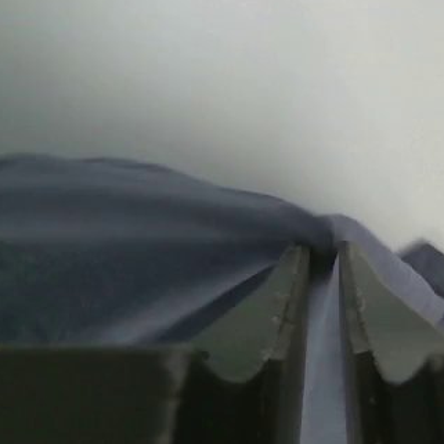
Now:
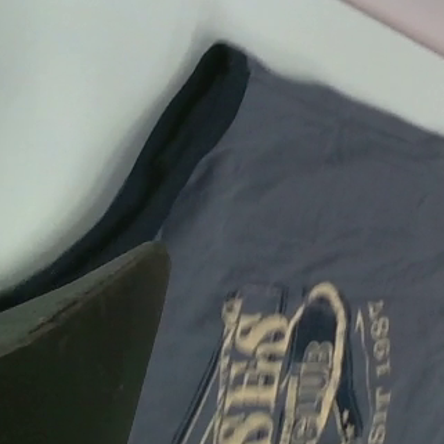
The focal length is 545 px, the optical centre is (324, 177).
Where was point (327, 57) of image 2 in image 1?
out of view
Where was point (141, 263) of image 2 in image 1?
on the gripper
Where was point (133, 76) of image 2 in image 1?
out of view
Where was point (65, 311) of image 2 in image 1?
on the gripper
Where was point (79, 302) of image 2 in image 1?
on the gripper
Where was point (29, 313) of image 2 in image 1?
on the gripper
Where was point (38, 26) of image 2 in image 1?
out of view
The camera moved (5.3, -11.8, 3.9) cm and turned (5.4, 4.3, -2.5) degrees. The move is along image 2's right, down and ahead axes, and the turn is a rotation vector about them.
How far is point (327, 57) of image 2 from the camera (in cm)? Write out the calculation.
Match in image 1: out of view, so can't triangulate
Depth by eye: about 40.3 cm
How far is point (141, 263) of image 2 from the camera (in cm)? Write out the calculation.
Match in image 1: it moves with the camera, so can't triangulate
Depth by eye: about 13.0 cm
